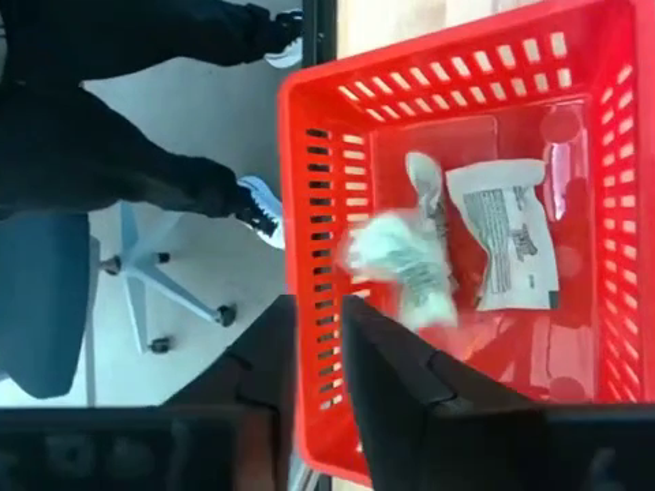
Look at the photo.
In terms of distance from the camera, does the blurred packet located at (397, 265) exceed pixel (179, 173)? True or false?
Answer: False.
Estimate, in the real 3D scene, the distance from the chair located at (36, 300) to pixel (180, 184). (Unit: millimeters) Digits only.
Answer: 455
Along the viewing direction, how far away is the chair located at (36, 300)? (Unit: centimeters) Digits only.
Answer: 99.2
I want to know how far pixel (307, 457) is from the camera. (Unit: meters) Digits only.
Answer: 0.175
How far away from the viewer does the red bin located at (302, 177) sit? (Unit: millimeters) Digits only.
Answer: 173
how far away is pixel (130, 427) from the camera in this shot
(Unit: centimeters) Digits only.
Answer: 3.3
